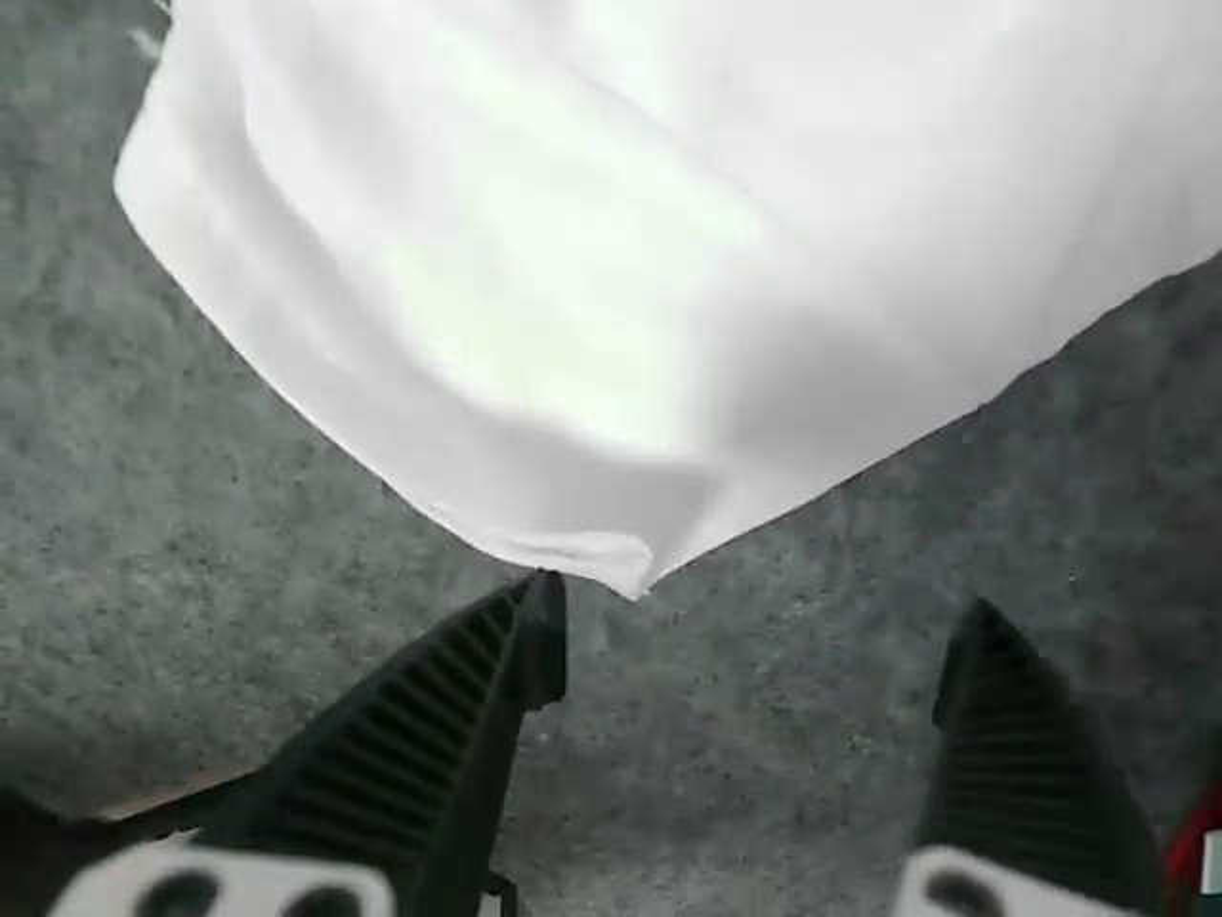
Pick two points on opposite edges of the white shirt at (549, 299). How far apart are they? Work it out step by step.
True size: about 16.7 cm
Endpoints: (191, 299), (1129, 299)
Apparent size = 1129 - 191 = 938 px
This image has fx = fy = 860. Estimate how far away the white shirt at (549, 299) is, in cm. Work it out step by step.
Depth = focal length * true size / apparent size = 860 * 16.7 / 938 = 15.3 cm
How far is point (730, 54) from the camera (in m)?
0.14
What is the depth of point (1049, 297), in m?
0.15
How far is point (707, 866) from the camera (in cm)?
22.3
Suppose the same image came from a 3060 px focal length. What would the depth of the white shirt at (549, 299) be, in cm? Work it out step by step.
Depth = focal length * true size / apparent size = 3060 * 16.7 / 938 = 54.5 cm
